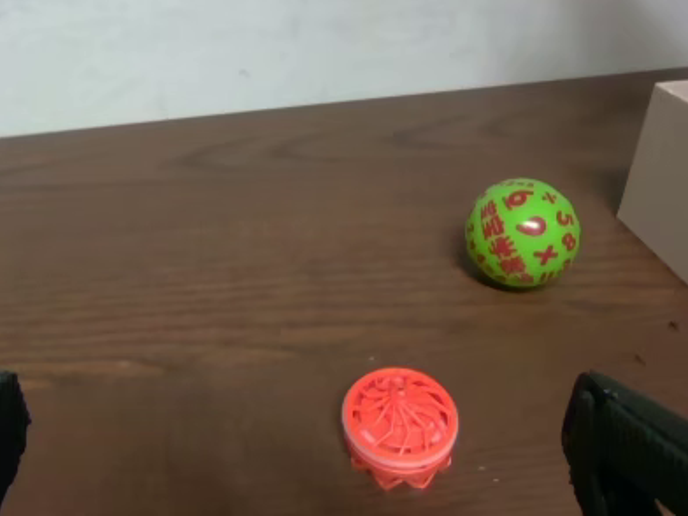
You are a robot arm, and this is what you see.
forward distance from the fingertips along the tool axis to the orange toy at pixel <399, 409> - 4.8 in
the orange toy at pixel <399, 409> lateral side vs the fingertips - Right
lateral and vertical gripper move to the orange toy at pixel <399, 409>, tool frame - Right: 2.1 in, then down: 5.0 in
